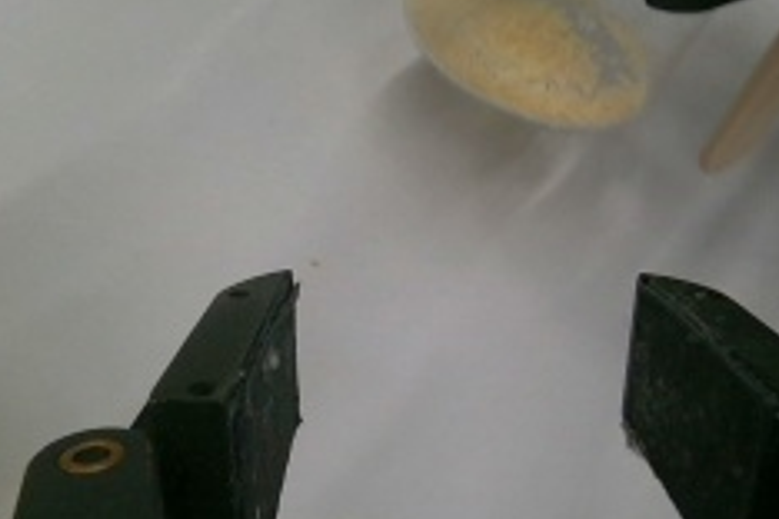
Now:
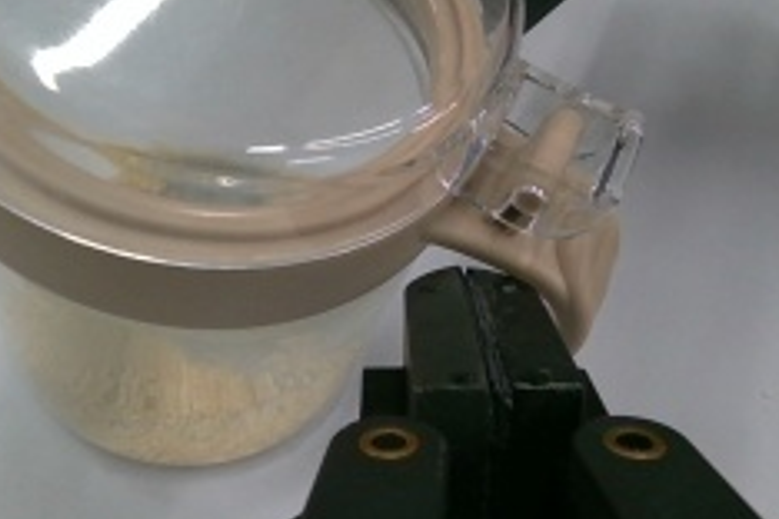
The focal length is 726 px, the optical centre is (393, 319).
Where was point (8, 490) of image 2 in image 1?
[380, 416]
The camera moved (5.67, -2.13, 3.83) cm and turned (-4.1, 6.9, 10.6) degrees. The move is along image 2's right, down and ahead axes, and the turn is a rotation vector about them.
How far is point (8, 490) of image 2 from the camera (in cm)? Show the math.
Match in image 1: (380, 416)
Lens distortion: small
Without the rotation = (380, 416) rotated by (4.1, -6.9, -10.6) degrees = (306, 373)
Parallax in x = 306 - 8 = 298 px
Pixels from centre = 306 - 393 = -87 px
Depth = (focal length · move right - pixels from centre · move ahead) / parallax = (726 · 5.67 - (-87) · 3.83) / 298 = (4116.42 - (-333.21)) / 298 = 4449.63 / 298 = 14.9 cm
